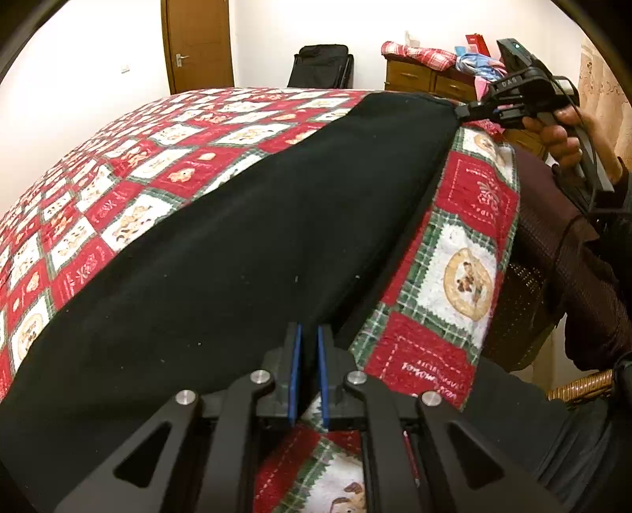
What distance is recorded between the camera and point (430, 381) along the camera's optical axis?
117 millimetres

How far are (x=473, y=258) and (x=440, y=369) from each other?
8.5cm

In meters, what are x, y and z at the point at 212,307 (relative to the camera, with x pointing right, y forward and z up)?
(-0.050, 0.118, -0.020)

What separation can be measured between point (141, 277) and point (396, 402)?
0.144 metres

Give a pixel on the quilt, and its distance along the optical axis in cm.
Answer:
(461, 253), 15.1 cm

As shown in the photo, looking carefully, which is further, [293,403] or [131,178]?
[131,178]

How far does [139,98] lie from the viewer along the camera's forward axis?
4.559 ft

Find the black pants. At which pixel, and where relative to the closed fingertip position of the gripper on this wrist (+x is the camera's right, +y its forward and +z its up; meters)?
[244,220], offset (-0.040, 0.015, 0.065)

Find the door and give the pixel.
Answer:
(198, 43)

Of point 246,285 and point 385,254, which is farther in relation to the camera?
point 385,254

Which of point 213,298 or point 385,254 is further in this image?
point 385,254

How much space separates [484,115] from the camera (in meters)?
0.196

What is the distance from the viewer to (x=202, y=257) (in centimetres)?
13.0

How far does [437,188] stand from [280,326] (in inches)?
6.77

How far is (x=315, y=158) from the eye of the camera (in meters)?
0.184

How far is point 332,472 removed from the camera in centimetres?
8.9

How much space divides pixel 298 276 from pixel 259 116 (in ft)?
1.194

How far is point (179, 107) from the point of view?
0.588 metres

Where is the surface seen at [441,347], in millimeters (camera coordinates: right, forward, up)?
(82, 127, -48)

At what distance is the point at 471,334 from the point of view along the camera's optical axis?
0.129 m
